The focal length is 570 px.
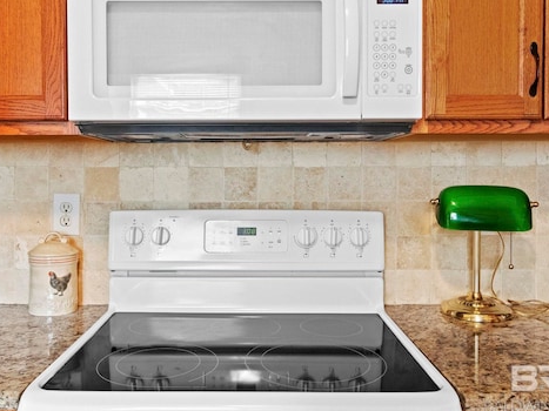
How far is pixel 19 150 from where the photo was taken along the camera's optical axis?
1.63 metres

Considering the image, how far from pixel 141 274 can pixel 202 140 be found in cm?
42

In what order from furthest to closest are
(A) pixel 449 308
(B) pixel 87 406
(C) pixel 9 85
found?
(A) pixel 449 308 → (C) pixel 9 85 → (B) pixel 87 406

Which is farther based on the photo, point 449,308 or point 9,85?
point 449,308

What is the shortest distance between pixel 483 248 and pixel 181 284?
88 cm

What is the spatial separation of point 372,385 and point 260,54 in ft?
2.46

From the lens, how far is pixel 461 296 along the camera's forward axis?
1668mm

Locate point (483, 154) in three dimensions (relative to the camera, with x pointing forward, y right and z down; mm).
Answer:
(1667, 605, -149)

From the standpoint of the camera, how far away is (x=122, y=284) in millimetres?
1589

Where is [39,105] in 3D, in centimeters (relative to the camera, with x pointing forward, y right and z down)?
(130, -55, -23)

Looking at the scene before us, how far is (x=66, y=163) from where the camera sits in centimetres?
164

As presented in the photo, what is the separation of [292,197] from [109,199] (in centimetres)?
53

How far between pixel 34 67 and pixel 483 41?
1040 millimetres

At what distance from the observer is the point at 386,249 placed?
1.67m

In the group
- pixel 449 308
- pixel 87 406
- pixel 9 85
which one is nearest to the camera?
pixel 87 406

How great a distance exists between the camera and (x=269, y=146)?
1.65 m

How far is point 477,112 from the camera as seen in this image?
133cm

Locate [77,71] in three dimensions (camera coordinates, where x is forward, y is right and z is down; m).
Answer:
(1.28, -0.45, -0.31)

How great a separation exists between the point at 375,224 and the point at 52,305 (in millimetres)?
916

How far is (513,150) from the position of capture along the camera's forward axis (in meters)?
1.67

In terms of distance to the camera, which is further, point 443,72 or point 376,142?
point 376,142

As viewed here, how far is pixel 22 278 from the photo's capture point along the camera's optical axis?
1.66m

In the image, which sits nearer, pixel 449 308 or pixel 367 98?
pixel 367 98
